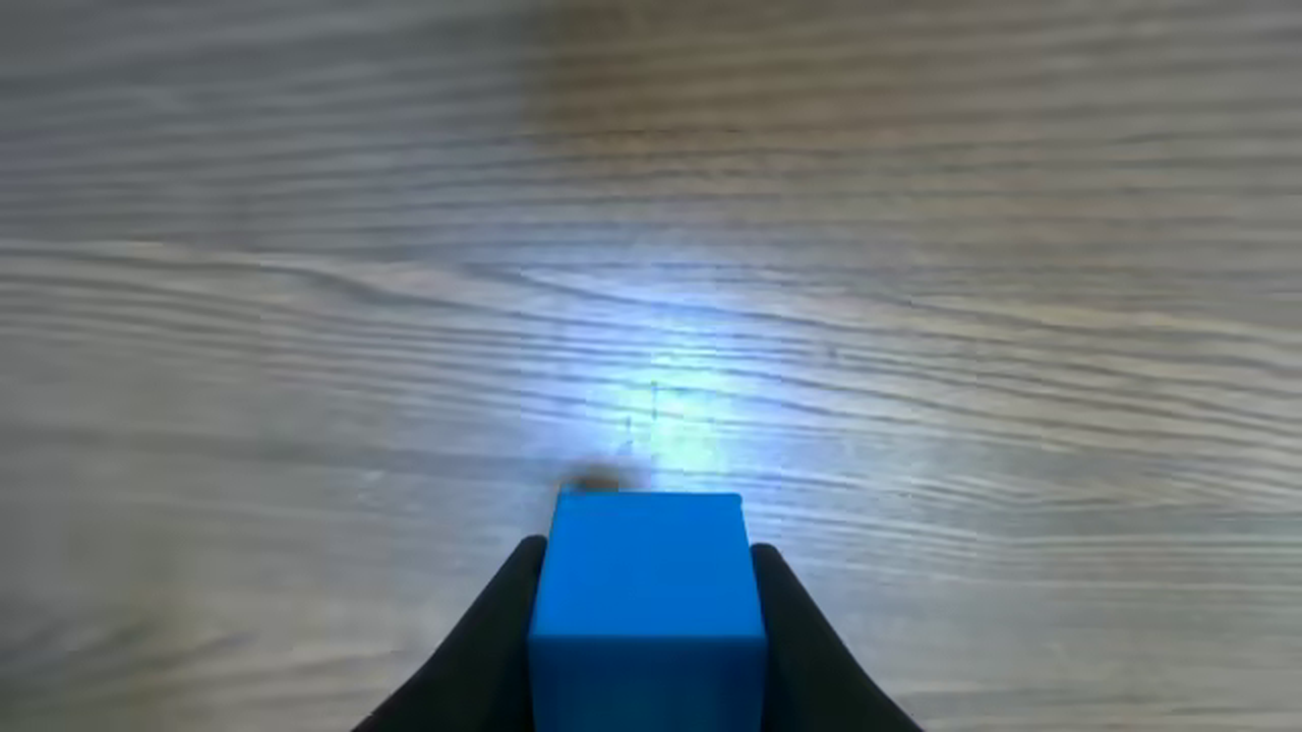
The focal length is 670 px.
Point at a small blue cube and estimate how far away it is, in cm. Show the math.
Pixel: (647, 647)
Opposite edges: (534, 612), (759, 612)
Size in pixels = 759 − 534 = 225 px
Real size ≈ 2.4 cm
Distance from the camera = focal length × real size ÷ size in pixels = 670 × 2.4 ÷ 225 = 7.1 cm
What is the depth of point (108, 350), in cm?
24.6
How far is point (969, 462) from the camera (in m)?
0.251
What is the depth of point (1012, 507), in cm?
25.6
